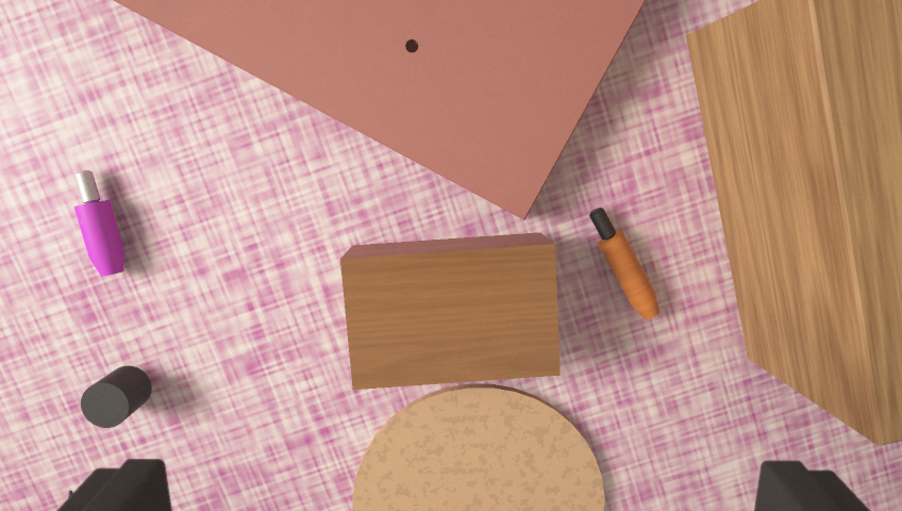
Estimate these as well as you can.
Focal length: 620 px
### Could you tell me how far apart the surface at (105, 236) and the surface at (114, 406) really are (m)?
0.058

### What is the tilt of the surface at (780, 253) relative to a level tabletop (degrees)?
90

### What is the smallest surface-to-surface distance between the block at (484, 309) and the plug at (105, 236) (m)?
0.079

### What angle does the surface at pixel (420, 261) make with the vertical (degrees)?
90

